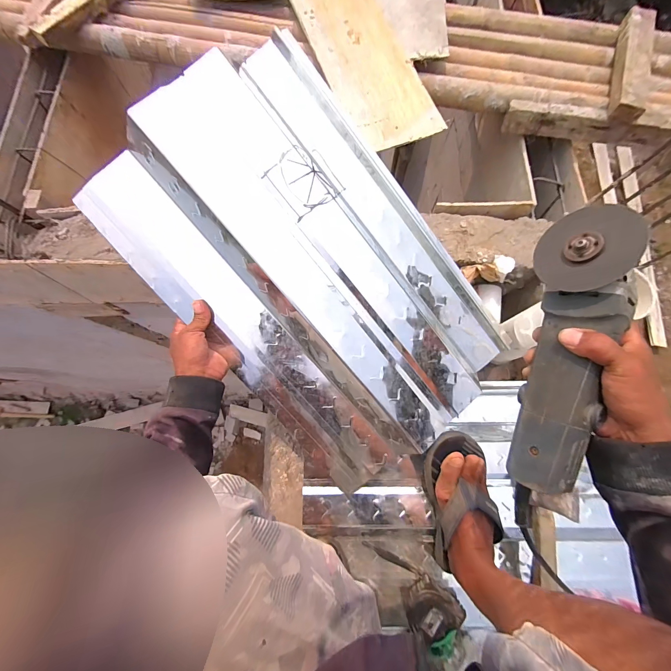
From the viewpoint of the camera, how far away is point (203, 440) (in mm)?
370

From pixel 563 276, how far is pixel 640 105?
704mm

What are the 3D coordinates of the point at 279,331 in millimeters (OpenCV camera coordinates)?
(-85, -6, 454)

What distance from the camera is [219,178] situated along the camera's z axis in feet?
1.265

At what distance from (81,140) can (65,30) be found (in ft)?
0.811

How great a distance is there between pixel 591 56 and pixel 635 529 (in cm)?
107.8

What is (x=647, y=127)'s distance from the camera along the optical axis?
675 millimetres

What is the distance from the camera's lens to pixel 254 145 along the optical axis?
39.0 centimetres

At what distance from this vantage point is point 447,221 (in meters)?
0.712

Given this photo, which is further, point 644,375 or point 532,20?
point 532,20

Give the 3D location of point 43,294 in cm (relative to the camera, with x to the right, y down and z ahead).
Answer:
(-88.4, -12.3, 90.1)

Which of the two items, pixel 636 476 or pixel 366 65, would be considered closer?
pixel 636 476

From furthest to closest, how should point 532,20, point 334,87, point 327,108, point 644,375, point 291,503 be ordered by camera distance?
point 532,20 → point 334,87 → point 291,503 → point 327,108 → point 644,375

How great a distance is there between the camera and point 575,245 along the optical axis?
11.10 inches

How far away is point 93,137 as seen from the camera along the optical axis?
944 millimetres

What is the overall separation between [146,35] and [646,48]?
121.8 centimetres

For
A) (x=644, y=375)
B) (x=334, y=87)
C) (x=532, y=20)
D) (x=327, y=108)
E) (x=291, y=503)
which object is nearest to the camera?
(x=644, y=375)

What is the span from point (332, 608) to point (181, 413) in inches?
9.99

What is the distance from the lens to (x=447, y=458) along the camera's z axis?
0.462 metres

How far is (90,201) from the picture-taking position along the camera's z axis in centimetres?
40.5

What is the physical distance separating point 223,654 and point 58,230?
2.969ft

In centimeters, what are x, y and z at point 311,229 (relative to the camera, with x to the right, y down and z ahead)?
(-3.3, -14.6, 41.0)

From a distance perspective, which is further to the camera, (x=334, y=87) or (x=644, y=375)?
(x=334, y=87)
